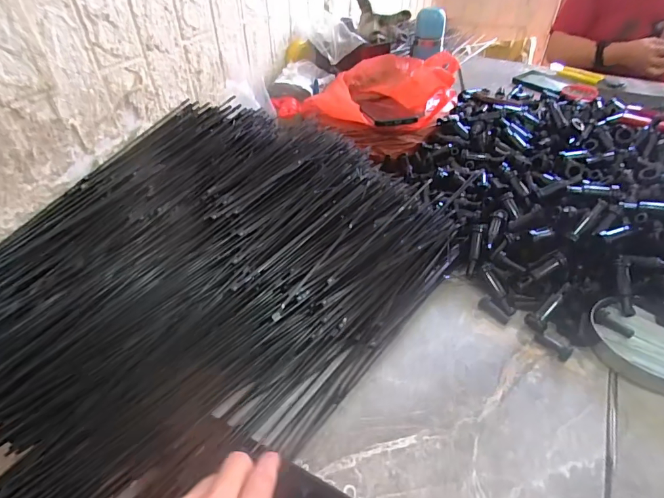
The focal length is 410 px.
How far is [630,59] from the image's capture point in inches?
42.31

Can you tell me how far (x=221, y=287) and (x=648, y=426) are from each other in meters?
0.45

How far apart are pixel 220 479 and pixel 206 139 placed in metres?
0.49

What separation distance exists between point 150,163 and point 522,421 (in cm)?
56.1

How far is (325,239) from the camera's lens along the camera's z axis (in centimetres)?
49.1

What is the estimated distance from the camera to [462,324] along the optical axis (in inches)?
18.75

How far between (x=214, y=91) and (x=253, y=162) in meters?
0.24

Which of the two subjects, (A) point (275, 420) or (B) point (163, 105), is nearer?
(A) point (275, 420)

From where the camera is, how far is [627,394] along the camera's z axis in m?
0.41

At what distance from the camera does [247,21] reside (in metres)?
0.74

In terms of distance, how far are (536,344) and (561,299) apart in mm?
62

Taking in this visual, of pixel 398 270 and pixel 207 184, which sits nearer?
pixel 398 270

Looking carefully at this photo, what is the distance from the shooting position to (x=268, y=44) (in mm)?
812

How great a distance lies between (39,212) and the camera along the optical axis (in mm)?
514

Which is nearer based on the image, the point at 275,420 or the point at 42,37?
the point at 275,420

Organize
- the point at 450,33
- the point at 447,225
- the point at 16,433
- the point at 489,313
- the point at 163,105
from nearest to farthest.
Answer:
the point at 16,433 → the point at 489,313 → the point at 447,225 → the point at 163,105 → the point at 450,33

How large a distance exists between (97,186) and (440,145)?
0.53 meters

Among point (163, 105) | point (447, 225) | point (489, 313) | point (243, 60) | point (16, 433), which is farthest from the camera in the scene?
point (243, 60)

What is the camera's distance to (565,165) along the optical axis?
23.50 inches

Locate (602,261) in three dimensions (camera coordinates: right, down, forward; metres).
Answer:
(0.330, 0.016, 0.495)

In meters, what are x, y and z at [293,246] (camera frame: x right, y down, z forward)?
(-0.046, -0.004, 0.483)

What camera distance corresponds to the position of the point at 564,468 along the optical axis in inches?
14.16

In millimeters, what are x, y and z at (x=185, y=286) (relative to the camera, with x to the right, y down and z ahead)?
(-161, 41, 445)
